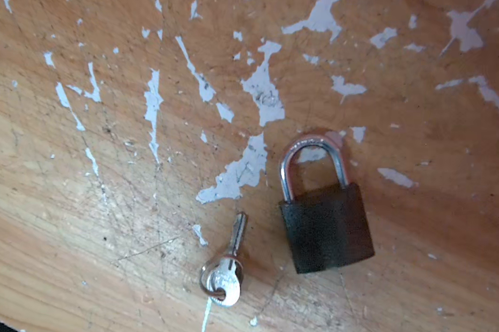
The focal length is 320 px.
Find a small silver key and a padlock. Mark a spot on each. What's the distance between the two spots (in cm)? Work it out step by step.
Small silver key: at (221, 272), depth ≈ 14.3 cm
Padlock: at (330, 241), depth ≈ 12.4 cm
Gap in the image plane ≈ 4.6 cm
Depth gap = 14.3 - 12.4 = 1.9 cm
Distance = √(gap in the image plane² + depth gap²) = √(4.6² + 1.9²) = 5.0 cm
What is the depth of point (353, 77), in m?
0.130
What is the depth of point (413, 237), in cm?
13.3
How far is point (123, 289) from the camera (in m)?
0.152
